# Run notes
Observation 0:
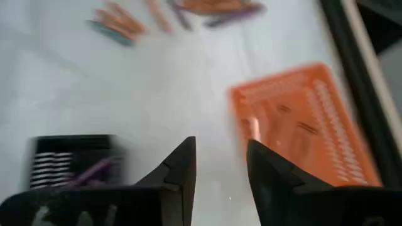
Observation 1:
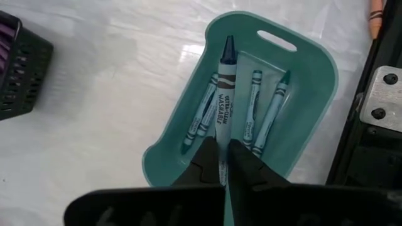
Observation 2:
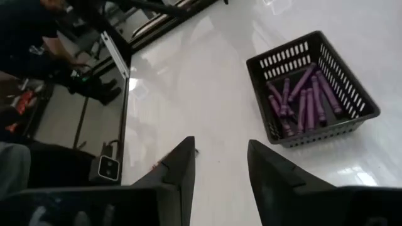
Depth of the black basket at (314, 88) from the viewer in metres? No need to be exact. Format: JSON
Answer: {"result_m": 0.29}
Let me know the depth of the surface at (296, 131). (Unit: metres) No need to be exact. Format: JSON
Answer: {"result_m": 0.28}
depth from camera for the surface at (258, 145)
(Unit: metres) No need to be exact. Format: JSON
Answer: {"result_m": 0.09}
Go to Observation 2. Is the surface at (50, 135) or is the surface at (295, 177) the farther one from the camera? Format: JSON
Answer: {"result": "surface at (50, 135)"}
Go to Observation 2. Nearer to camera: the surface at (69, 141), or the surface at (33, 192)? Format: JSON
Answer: {"result": "surface at (33, 192)"}
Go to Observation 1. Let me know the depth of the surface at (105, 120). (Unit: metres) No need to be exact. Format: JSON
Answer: {"result_m": 0.23}
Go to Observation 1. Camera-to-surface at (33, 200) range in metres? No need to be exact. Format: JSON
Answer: {"result_m": 0.25}
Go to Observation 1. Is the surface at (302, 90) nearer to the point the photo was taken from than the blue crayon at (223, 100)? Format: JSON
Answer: {"result": false}
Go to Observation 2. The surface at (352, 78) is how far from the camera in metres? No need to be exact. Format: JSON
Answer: {"result_m": 0.23}
